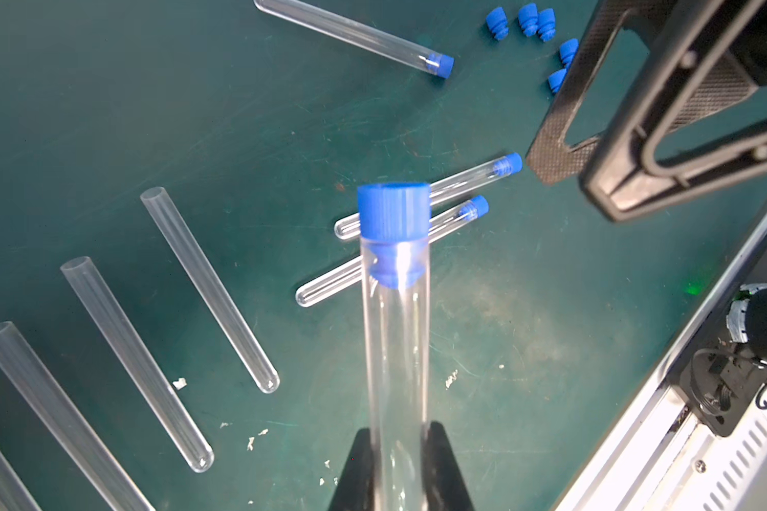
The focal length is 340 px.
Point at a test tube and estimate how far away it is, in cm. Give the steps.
Position in the image: (155, 199)
Endpoints: (149, 189), (274, 391)
Apparent size = sqrt((274 - 149)^2 + (391 - 189)^2) = 238 px
Actual size ≈ 15.4 cm
Distance from the camera = focal length * actual size / apparent size = 340 * 15.4 / 238 = 22.0 cm
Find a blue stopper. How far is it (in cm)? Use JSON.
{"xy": [527, 14], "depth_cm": 29.7}
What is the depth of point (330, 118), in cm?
26.3
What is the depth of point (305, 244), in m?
0.250
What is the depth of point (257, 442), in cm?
23.1
